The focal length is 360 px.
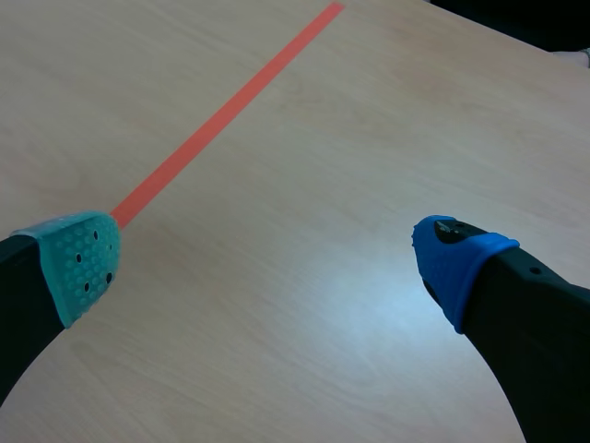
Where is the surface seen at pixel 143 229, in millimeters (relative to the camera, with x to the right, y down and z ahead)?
(-138, 8, 316)

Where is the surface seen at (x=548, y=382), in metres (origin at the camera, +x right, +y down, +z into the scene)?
(0.047, 0.031, 0.068)

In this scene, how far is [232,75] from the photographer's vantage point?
419mm

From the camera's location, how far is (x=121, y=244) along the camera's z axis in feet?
1.001

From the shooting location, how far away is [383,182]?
37.5cm

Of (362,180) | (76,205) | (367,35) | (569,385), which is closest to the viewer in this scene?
(569,385)

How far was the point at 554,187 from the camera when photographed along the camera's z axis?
1.319 feet

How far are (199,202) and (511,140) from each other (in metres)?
0.367

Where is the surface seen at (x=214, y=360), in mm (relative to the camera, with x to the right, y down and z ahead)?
(-66, 107, 275)

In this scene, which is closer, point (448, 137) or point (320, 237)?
point (320, 237)

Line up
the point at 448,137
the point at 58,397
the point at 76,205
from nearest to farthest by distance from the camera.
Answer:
the point at 58,397 < the point at 76,205 < the point at 448,137

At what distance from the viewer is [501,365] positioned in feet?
0.267

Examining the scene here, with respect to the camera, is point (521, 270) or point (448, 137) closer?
point (521, 270)

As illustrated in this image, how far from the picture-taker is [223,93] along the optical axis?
404 millimetres

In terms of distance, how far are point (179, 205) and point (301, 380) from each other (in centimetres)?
18.6

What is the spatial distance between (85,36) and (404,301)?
0.463 m

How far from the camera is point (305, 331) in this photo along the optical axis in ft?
0.967

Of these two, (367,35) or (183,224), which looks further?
(367,35)

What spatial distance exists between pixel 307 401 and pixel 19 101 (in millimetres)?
401

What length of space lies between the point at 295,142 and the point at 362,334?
20.5 centimetres

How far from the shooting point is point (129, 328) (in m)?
0.276

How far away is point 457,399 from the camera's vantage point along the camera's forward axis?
0.938ft

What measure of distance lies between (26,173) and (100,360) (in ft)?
0.624
